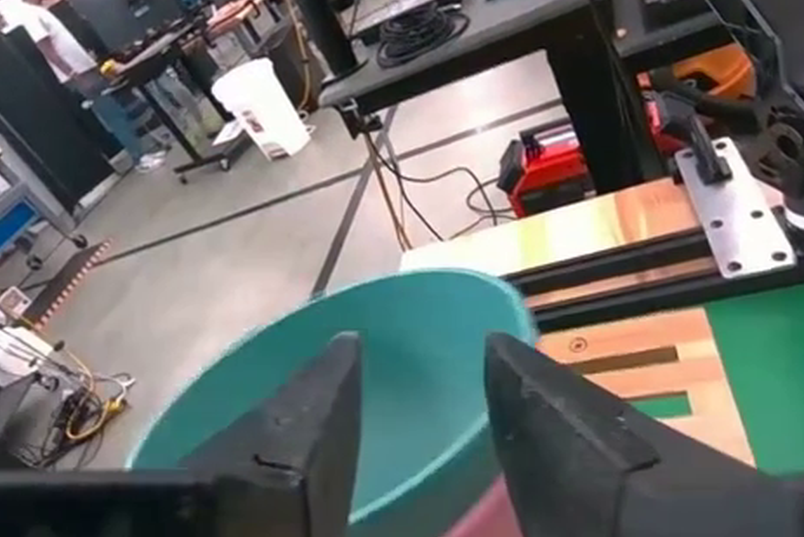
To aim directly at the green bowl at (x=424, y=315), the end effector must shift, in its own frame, down.
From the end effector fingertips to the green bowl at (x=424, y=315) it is 15.1 centimeters.
